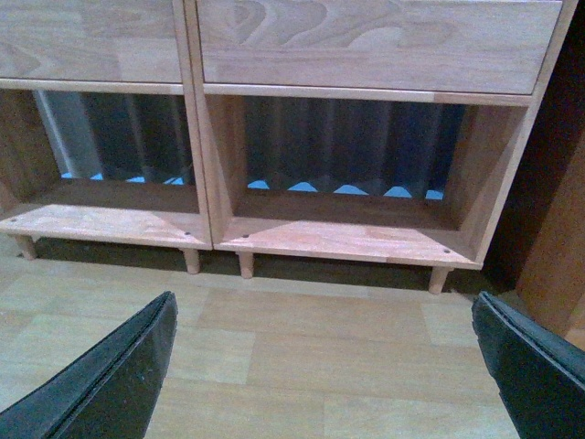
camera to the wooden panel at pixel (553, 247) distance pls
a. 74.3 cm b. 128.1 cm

a

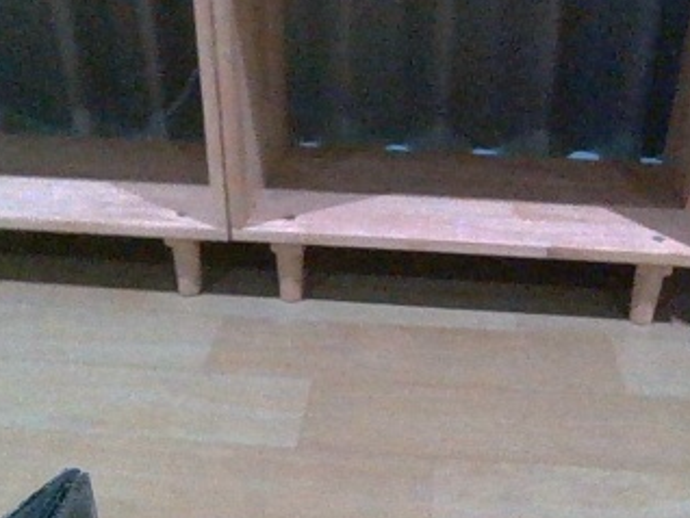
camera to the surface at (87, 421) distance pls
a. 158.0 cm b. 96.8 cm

b

